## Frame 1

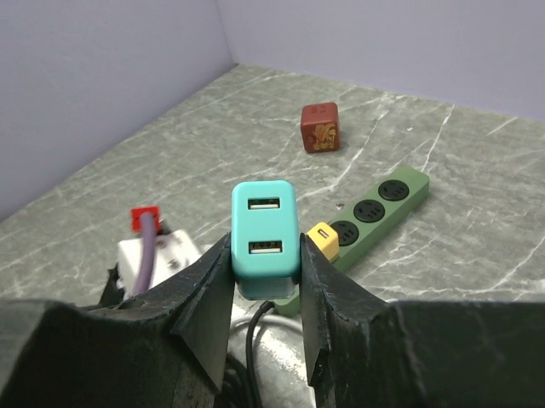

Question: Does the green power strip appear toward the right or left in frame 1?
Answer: right

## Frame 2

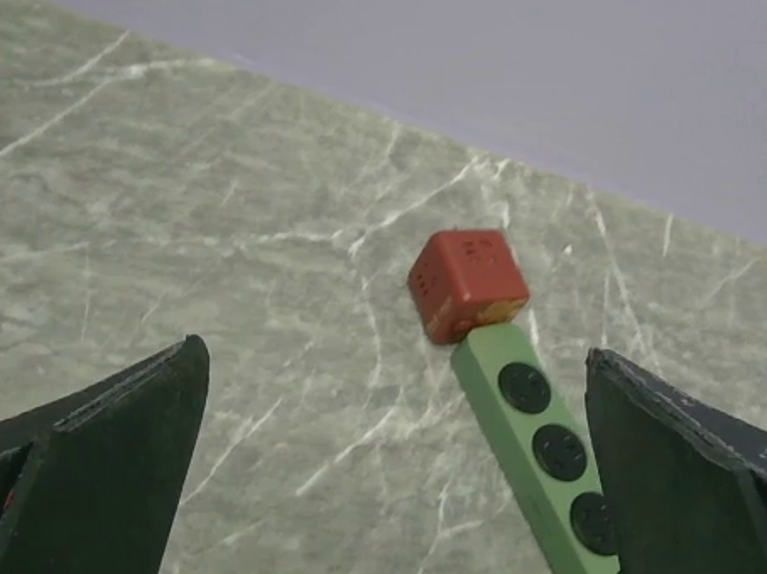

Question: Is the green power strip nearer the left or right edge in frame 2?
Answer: right

